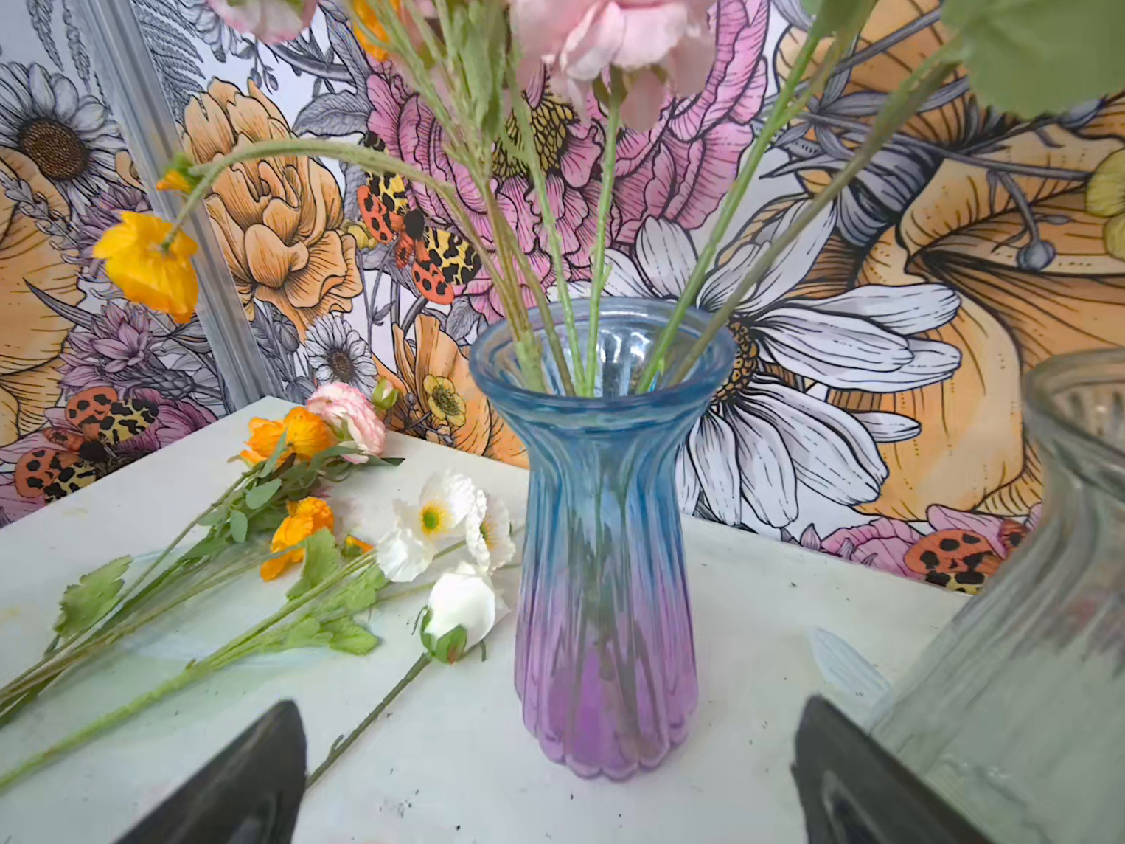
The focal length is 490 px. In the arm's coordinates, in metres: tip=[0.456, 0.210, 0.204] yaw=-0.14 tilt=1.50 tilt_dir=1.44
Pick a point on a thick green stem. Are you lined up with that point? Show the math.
Thick green stem: pixel (615, 93)
Spot straight below the gripper: below the image
Offset right in the image ≈ 0.035 m
Offset up in the image ≈ 0.176 m
Image right, in the arm's axes = (cos(yaw), sin(yaw)) = (cos(-0.14), sin(-0.14)) = (0.990, -0.140)
Image up, in the arm's axes = (-sin(yaw), cos(yaw)) = (0.140, 0.990)
Move = offset right * image right + offset up * image up = 0.035 * (0.990, -0.140) + 0.176 * (0.140, 0.990) = (0.059, 0.169) m
New position = tip + move = (0.456, 0.210) + (0.059, 0.169) = (0.515, 0.379) m
Length of the move = sqrt(0.059^2 + 0.169^2) = 0.179 m
Lined up (within 0.02 m)? 0.179 >= 0.02, so no
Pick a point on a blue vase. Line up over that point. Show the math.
Blue vase: pixel (604, 652)
Spot straight below the gripper: below the image
Offset right in the image ≈ 0.020 m
Offset up in the image ≈ 0.099 m
Image right, in the arm's axes = (cos(yaw), sin(yaw)) = (cos(-0.14), sin(-0.14)) = (0.990, -0.140)
Image up, in the arm's axes = (-sin(yaw), cos(yaw)) = (0.140, 0.990)
Move = offset right * image right + offset up * image up = 0.020 * (0.990, -0.140) + 0.099 * (0.140, 0.990) = (0.034, 0.095) m
New position = tip + move = (0.456, 0.210) + (0.034, 0.095) = (0.490, 0.305) m
Length of the move = sqrt(0.034^2 + 0.095^2) = 0.101 m
Lined up before the move (within 0.02 m)? 0.101 >= 0.02, so no
